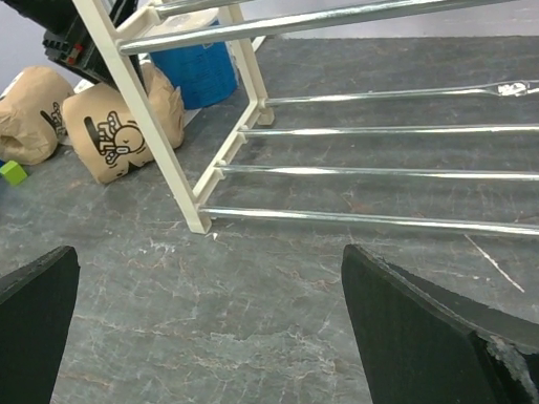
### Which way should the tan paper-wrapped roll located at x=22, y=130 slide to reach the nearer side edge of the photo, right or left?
left

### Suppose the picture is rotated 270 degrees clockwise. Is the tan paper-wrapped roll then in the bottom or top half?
bottom

